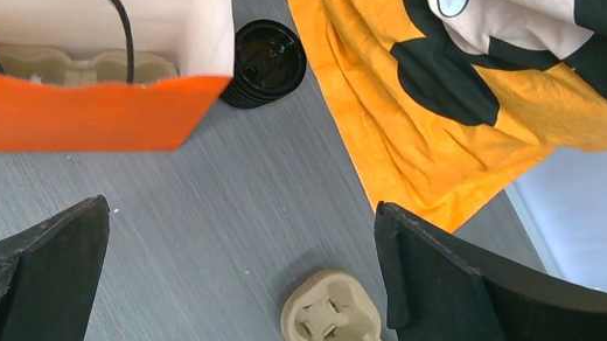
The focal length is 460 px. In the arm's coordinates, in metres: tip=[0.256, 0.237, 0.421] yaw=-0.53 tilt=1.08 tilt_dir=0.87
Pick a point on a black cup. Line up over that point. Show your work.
Black cup: pixel (271, 55)
Spot straight below the gripper: (139, 227)
Offset right in the image: about 0.131 m
Offset up in the image: about 0.194 m
Image right, in the arm's axes = (cos(yaw), sin(yaw)) = (cos(-0.53), sin(-0.53)) = (0.863, -0.506)
Image up, in the arm's axes = (-sin(yaw), cos(yaw)) = (0.506, 0.863)
Move = offset right * image right + offset up * image up = 0.131 * (0.863, -0.506) + 0.194 * (0.506, 0.863) = (0.211, 0.101) m
Target = tip + move = (0.256, 0.237) + (0.211, 0.101) = (0.467, 0.338) m
Length of the move = sqrt(0.211^2 + 0.101^2) = 0.234 m
Lined up before the move (within 0.02 m)? 0.234 >= 0.02, so no
